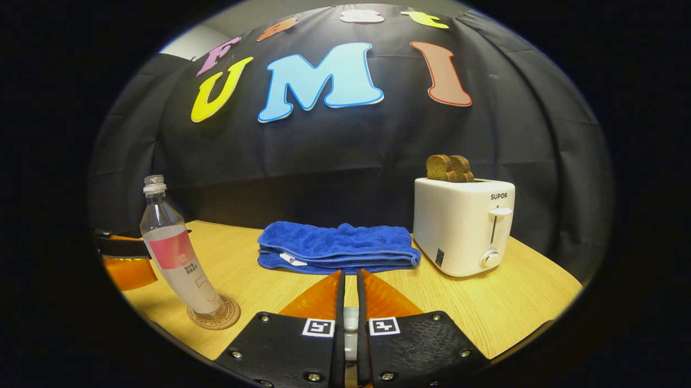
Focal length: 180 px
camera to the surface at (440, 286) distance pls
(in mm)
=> 198 mm.
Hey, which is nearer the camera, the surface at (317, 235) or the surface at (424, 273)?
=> The surface at (424, 273).
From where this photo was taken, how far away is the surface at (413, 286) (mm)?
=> 212 mm.
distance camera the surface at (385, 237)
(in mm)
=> 355 mm.
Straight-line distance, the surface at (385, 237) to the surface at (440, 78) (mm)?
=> 536 mm.
